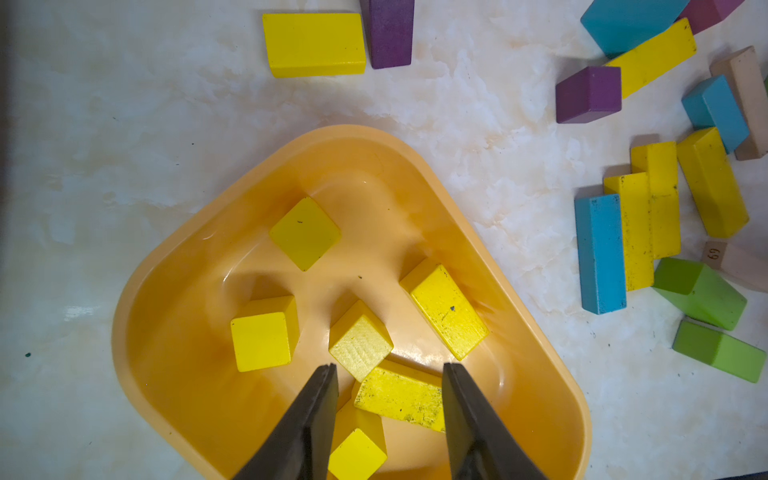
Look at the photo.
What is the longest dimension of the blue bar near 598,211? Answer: Approx. 4 inches
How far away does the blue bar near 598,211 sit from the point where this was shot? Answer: Approx. 8 inches
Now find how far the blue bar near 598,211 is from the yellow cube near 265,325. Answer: Approx. 10 inches
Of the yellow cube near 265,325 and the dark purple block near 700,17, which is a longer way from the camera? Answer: The dark purple block
